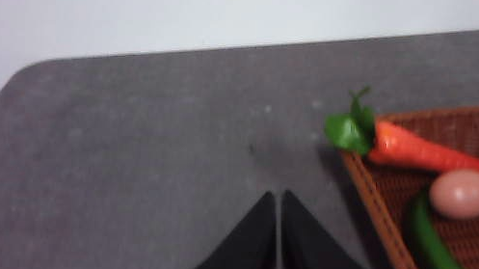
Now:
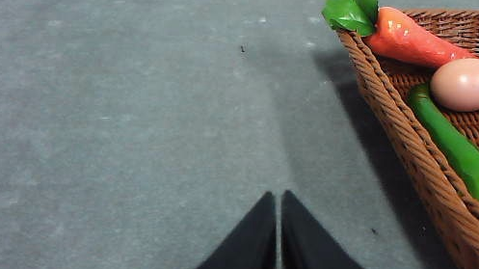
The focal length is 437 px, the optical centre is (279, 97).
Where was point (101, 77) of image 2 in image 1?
[125, 197]
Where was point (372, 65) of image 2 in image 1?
[372, 194]
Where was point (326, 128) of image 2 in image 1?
hidden
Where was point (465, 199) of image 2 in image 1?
out of view
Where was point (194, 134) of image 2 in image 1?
hidden
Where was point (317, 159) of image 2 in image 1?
out of view
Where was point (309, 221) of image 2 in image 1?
on the gripper
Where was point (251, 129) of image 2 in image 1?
hidden
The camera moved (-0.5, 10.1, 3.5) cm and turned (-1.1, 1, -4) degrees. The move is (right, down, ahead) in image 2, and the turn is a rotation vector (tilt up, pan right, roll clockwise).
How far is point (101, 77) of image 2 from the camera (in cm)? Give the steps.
In image 1: (125, 197)
Lens distortion: small
With the camera's turn undone = (125, 197) rotated by (1.1, -1, 4) degrees = (111, 178)
Parallax in y = 178 - 77 = 101 px
Pixels from centre = 178 - 97 = 81 px
Depth = (focal length × move down - pixels from centre × move ahead) / parallax = (437 × 10.1 - 81 × 3.5) / 101 = (4413.7 - 283.5) / 101 = 4130.2 / 101 = 40.9 cm
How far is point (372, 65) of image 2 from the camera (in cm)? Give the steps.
In image 1: (372, 194)
Lens distortion: small
With the camera's turn undone = (372, 194) rotated by (1.1, -1, 4) degrees = (357, 191)
Parallax in y = 191 - 65 = 126 px
Pixels from centre = 191 - 97 = 94 px
Depth = (focal length × move down - pixels from centre × move ahead) / parallax = (437 × 10.1 - 94 × 3.5) / 126 = (4413.7 - 329) / 126 = 4084.7 / 126 = 32.4 cm
